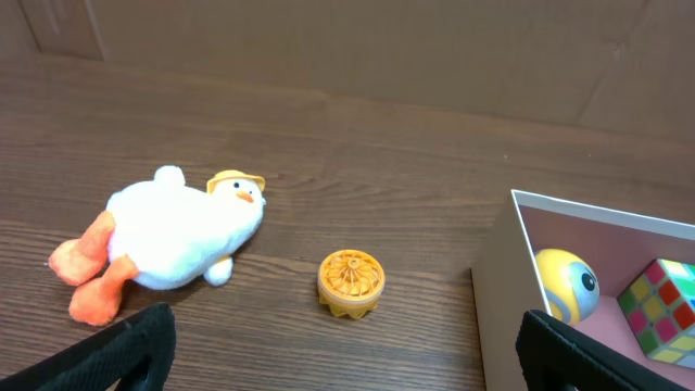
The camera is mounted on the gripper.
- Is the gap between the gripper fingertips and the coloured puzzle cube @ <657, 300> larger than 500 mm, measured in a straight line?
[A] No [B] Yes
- A
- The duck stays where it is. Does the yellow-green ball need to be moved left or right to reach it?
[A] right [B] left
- B
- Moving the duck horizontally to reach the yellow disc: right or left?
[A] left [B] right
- B
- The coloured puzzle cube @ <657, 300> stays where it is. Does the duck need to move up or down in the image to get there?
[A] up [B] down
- B
